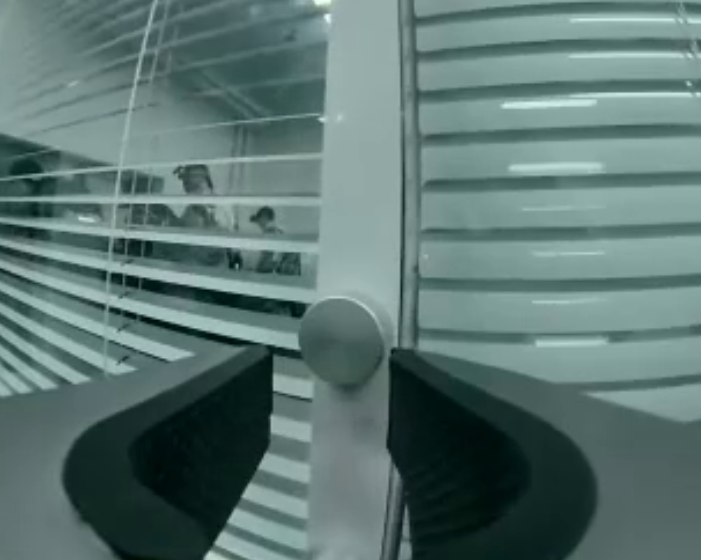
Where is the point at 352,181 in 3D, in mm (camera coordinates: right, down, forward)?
(1, -37, 128)

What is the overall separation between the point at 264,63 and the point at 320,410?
0.602 ft

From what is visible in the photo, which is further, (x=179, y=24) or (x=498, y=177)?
(x=179, y=24)

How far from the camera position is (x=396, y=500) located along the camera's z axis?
0.140 meters

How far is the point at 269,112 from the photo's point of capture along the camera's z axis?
0.572ft

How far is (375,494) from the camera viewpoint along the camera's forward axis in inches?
5.28

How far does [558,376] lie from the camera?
0.465ft

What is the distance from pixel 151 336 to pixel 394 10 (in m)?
0.227

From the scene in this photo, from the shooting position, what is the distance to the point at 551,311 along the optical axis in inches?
5.53

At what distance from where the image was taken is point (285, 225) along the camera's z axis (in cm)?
17.5

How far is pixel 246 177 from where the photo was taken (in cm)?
18.1

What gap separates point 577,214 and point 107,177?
294 millimetres

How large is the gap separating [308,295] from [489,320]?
0.084 meters

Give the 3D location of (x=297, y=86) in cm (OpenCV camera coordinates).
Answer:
(-2.9, -10.4, 16.8)

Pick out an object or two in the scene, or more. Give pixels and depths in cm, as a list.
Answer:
- round metal knob [341,339]: 12.1 cm

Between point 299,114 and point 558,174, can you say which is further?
point 299,114

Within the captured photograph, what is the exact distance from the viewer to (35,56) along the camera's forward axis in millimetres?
260
